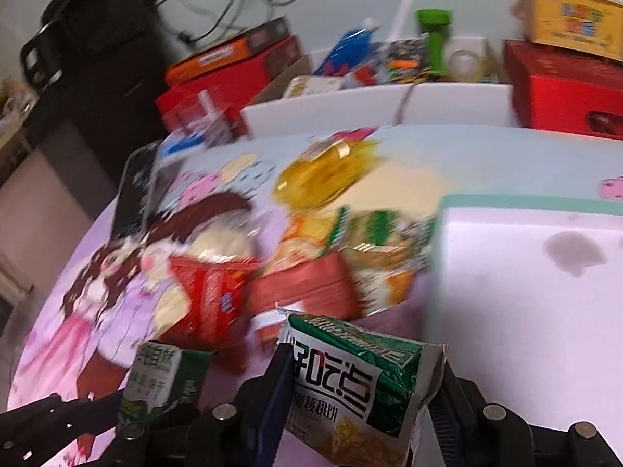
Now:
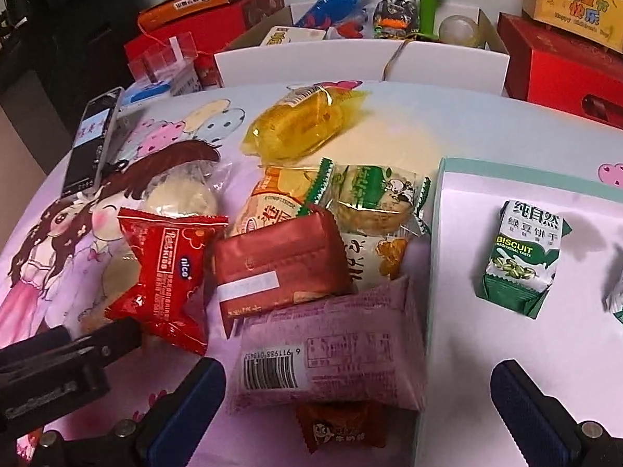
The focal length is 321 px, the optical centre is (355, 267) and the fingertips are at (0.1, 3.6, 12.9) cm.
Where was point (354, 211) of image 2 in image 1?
[361, 253]
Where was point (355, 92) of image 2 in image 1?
[368, 141]
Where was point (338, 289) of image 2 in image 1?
[349, 317]
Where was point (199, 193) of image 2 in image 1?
[237, 239]
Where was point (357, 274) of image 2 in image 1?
[366, 304]
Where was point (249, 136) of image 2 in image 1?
[275, 189]
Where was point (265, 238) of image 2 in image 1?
[292, 276]
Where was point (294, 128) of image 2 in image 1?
[314, 180]
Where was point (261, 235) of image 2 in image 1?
[288, 274]
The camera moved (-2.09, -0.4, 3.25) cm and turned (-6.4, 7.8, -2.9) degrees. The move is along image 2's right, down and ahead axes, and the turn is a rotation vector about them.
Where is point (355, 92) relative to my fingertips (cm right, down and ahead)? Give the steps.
Same point in image 1: (368, 141)
Lens distortion: noticeable, but triangulation still works here
With the camera's turn undone = (368, 141) rotated by (6.4, -7.8, 2.9) degrees = (331, 97)
Shift in x = 331 - 355 = -24 px
Pixels from centre = 331 - 355 = -24 px
Depth = (focal length * move right - pixels from centre * move ahead) / shift = (321 * (-2.09) - (-24) * 3.25) / (-24) = (-670.89 - (-78)) / (-24) = -592.89 / (-24) = 24.7 cm
Right of the camera: about 0.0 cm
Down from the camera: about -15.0 cm
Offset = (right, down, depth) - fingertips = (0.0, -15.0, 24.7) - (0.1, 3.6, 12.9) = (-0.1, -18.6, 11.8) cm
Is that point where the fingertips would close? no
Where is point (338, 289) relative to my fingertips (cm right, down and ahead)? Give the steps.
Same point in image 1: (349, 317)
Lens distortion: small
With the camera's turn undone = (349, 317) rotated by (6.4, -7.8, 2.9) degrees = (304, 280)
Shift in x = 304 - 338 = -34 px
Pixels from centre = 304 - 355 = -51 px
Depth = (focal length * move right - pixels from centre * move ahead) / shift = (321 * (-2.09) - (-51) * 3.25) / (-34) = (-670.89 - (-165.75)) / (-34) = -505.14 / (-34) = 14.9 cm
Right of the camera = (x - centre x) * depth / focal length = (338 - 355) * 14.9 / 321 = -0.8 cm
Down from the camera = (y - centre y) * depth / focal length = (289 - 267) * 14.9 / 321 = 1.0 cm
Offset = (right, down, depth) - fingertips = (-0.8, 1.0, 14.9) - (0.1, 3.6, 12.9) = (-0.9, -2.6, 2.0) cm
Is that point where the fingertips would close? no
